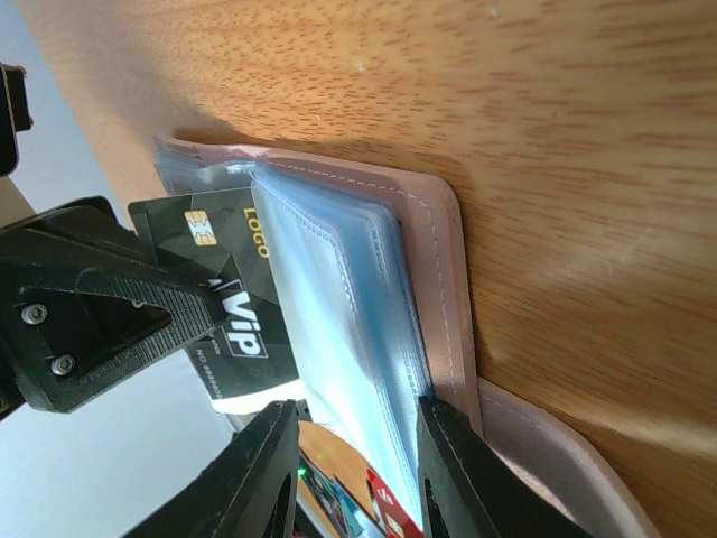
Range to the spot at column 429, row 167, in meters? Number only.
0.068
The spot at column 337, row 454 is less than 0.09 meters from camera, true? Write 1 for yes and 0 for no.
0
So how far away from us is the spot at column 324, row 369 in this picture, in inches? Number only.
4.9
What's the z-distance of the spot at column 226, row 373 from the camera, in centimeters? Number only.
16.0
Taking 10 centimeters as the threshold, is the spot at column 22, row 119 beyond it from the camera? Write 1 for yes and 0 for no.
1
